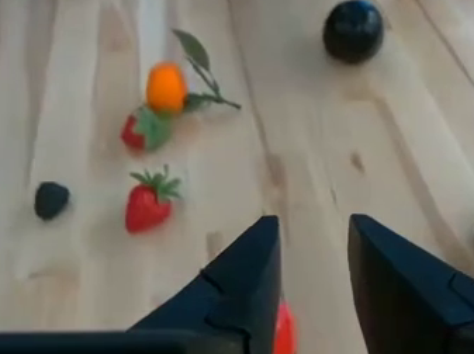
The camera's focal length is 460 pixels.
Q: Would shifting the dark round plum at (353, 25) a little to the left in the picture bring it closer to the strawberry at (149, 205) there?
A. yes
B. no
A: A.
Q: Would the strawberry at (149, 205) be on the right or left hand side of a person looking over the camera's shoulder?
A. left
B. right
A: A.
